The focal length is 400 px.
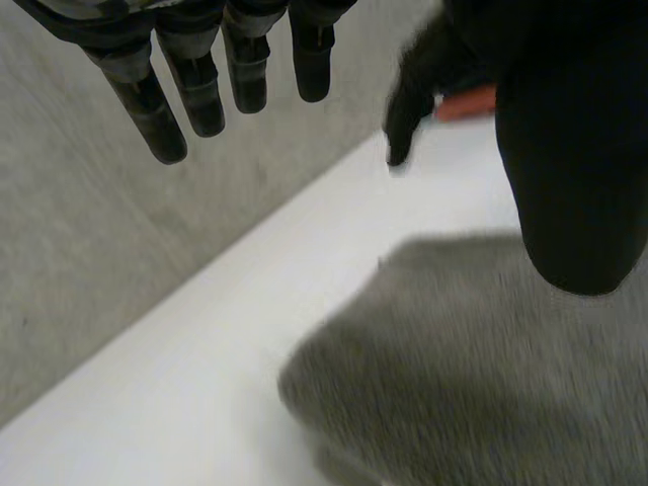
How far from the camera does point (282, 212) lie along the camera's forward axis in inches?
28.50

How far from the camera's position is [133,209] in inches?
24.32

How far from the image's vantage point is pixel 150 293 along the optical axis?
643mm

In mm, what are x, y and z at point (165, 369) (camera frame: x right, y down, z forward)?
(-177, 136, 438)

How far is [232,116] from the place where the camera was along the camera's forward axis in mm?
694

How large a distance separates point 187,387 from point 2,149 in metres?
0.421

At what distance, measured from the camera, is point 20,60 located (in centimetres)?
52.5

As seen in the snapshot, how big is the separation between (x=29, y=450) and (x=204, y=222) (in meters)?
0.381

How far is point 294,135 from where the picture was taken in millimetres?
763

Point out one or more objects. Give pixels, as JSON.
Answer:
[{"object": "grey towel", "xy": [477, 385]}]

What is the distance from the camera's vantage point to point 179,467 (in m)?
0.298

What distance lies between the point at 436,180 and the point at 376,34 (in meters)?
0.520

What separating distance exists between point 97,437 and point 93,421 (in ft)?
0.128

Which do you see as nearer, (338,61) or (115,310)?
(115,310)

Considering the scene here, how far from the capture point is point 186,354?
1.445 ft

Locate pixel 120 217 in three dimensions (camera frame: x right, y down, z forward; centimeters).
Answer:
(-31.4, -4.5, 60.9)

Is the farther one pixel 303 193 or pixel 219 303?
pixel 303 193

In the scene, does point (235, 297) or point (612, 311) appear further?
point (235, 297)
